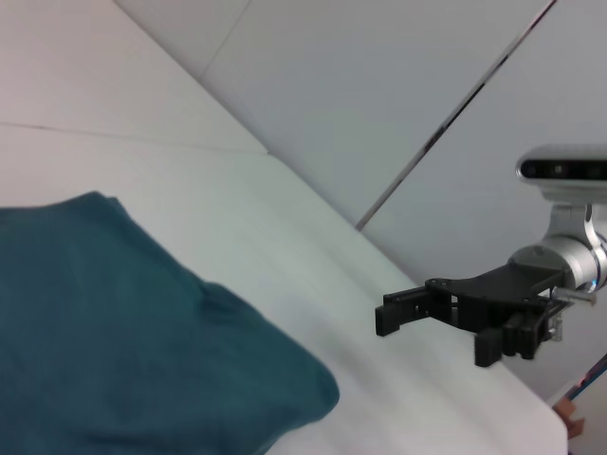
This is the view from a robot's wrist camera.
| pixel 188,190 distance from lens | 60.8 cm |
| measured depth of pixel 430,216 | 84.3 cm |
| pixel 421,178 depth value | 84.2 cm |
